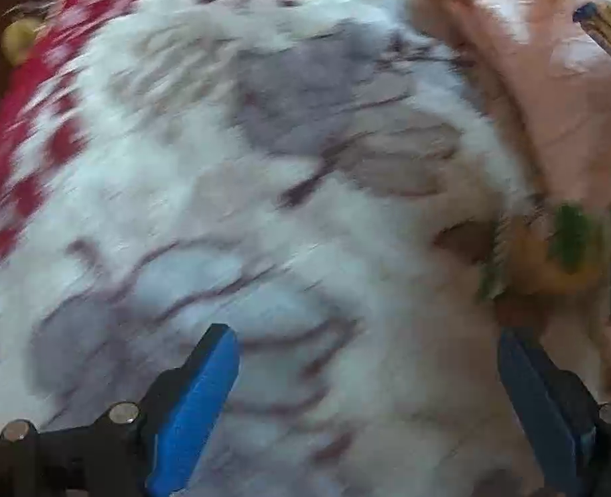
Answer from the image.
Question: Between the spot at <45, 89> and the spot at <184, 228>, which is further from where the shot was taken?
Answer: The spot at <45, 89>

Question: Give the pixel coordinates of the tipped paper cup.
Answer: Not in this picture

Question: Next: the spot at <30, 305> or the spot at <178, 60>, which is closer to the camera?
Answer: The spot at <30, 305>

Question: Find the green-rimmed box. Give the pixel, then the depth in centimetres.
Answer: No green-rimmed box visible

